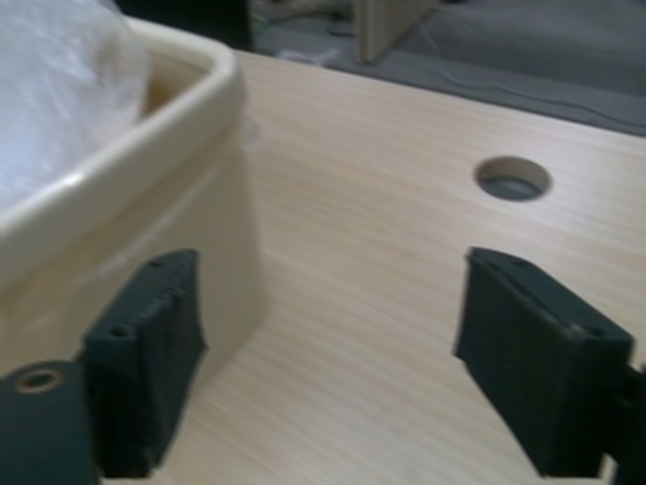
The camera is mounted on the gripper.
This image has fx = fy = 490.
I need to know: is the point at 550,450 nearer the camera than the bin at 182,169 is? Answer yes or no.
Yes
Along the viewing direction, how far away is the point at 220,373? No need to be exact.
26 cm
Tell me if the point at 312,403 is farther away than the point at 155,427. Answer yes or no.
Yes
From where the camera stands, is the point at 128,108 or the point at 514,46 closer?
The point at 128,108
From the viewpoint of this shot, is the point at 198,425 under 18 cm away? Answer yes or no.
No
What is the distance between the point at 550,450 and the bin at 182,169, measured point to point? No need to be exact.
14 cm
